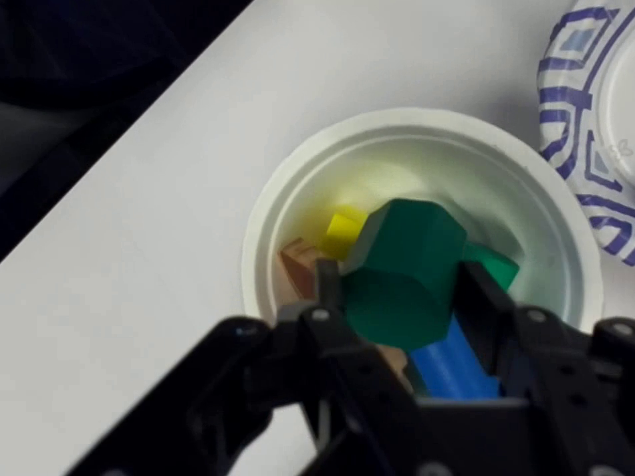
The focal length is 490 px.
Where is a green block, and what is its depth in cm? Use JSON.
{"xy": [403, 259], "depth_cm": 16.0}
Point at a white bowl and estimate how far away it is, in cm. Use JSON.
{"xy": [433, 156], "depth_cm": 22.1}
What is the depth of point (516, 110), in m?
0.242
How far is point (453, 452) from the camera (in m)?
0.082
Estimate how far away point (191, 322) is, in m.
0.333
